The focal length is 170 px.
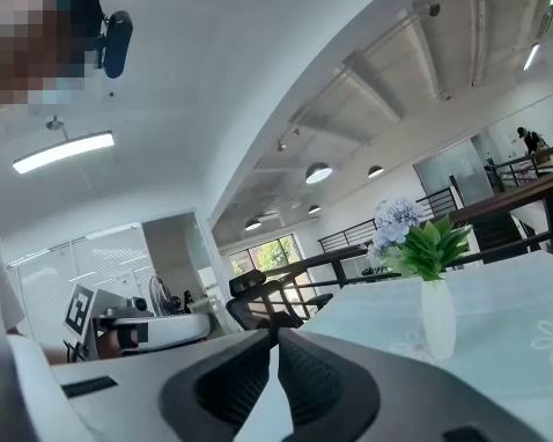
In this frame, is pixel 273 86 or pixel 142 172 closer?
pixel 273 86

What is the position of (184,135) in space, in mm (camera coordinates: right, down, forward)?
(-1610, -1543, 2772)

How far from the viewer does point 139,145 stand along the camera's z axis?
7.937ft

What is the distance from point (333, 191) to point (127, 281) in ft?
20.405

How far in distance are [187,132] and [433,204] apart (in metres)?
6.592

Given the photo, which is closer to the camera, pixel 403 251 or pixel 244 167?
pixel 403 251

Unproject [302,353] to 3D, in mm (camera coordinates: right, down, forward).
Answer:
(14, 68, 75)

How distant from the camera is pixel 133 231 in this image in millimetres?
2234

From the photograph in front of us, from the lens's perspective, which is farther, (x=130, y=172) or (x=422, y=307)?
(x=130, y=172)

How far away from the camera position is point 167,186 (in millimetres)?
2717

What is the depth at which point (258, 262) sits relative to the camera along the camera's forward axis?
5456 mm

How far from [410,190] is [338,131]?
2902 mm

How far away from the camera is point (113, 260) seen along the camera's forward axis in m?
1.931

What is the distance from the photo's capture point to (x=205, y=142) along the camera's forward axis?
8.302 ft

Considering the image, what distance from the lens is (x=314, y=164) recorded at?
302.9cm

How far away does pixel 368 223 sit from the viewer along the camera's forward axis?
561.0 cm

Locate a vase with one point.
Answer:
[434, 312]

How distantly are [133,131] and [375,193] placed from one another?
21.190 feet
